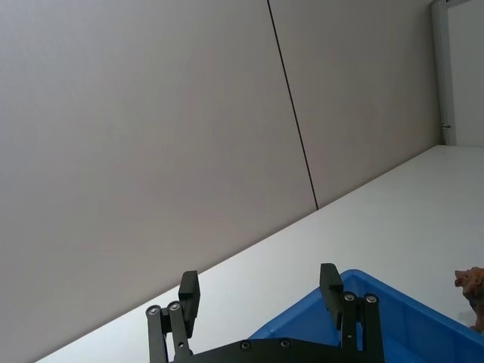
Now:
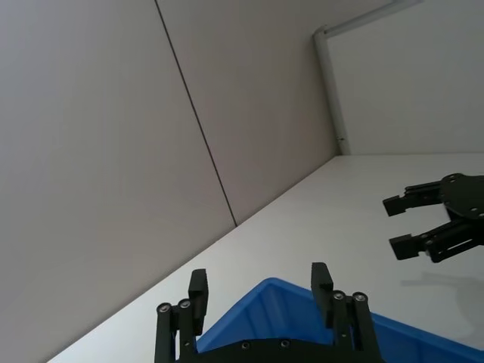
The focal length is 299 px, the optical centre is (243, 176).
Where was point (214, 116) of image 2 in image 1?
[307, 96]
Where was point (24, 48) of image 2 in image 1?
[144, 30]
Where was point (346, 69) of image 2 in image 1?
[468, 46]
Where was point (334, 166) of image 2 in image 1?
[434, 157]
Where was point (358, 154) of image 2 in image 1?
[466, 146]
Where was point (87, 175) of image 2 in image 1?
[186, 148]
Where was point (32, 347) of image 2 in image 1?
[136, 287]
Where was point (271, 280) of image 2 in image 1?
[355, 271]
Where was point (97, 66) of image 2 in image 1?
[202, 45]
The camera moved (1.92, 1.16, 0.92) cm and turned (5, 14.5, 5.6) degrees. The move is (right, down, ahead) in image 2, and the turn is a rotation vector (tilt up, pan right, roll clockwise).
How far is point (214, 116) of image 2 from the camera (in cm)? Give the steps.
In image 1: (307, 96)
Lens distortion: small
Without the rotation = (307, 96) rotated by (-5, -14.5, -5.6) degrees = (223, 123)
Disparity in x = 223 - 214 = 9 px, too small to triangulate
Depth ≈ 61.1 cm
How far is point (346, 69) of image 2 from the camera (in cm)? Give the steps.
In image 1: (468, 46)
Lens distortion: small
Without the rotation = (468, 46) rotated by (-5, -14.5, -5.6) degrees = (352, 76)
Disparity in y = 76 - 69 = 7 px, too small to triangulate
Depth ≈ 75.0 cm
